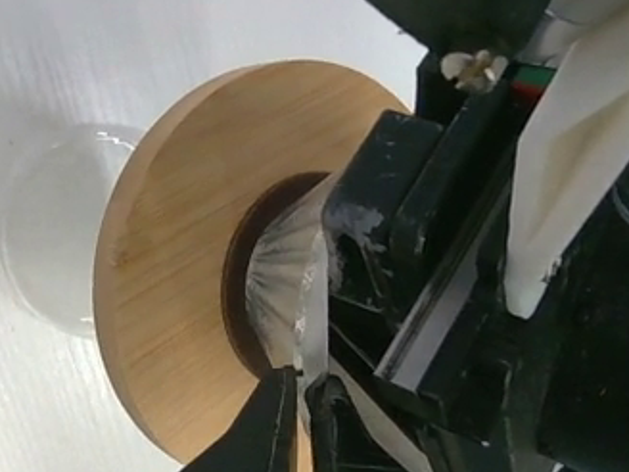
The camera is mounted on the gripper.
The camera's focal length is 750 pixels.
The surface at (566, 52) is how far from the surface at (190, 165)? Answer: 115 millimeters.
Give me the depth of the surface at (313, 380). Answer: 136 millimeters.
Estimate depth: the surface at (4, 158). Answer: 291 millimeters.
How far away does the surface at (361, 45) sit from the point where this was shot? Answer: 402 millimeters.
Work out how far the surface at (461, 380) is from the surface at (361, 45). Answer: 326 millimeters.
